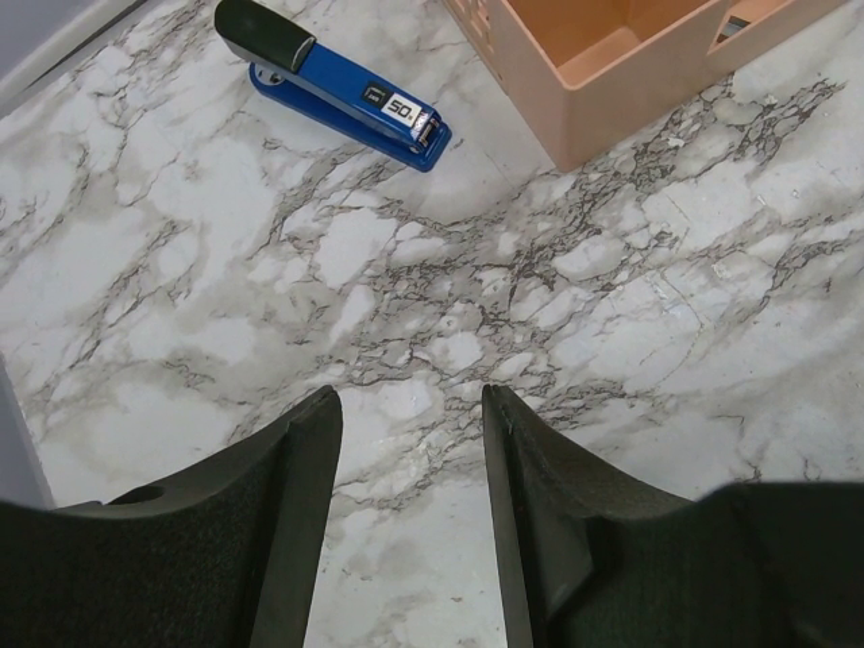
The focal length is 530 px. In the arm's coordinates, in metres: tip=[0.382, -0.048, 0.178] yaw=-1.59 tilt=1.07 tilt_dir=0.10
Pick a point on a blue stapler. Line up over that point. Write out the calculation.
Blue stapler: pixel (294, 70)
Spot straight below the gripper: (481, 414)
Offset right in the image ≈ -0.096 m
Offset up in the image ≈ 0.194 m
Image right, in the arm's axes = (cos(yaw), sin(yaw)) = (cos(-1.59), sin(-1.59)) = (-0.019, -1.000)
Image up, in the arm's axes = (-sin(yaw), cos(yaw)) = (1.000, -0.019)
Move = offset right × image right + offset up × image up = -0.096 × (-0.019, -1.000) + 0.194 × (1.000, -0.019) = (0.196, 0.092) m
New position = tip + move = (0.382, -0.048) + (0.196, 0.092) = (0.578, 0.044) m
Distance to move = √(0.196² + 0.092²) = 0.217 m
Already lined up (within 0.02 m)? 0.217 ≥ 0.02, so no
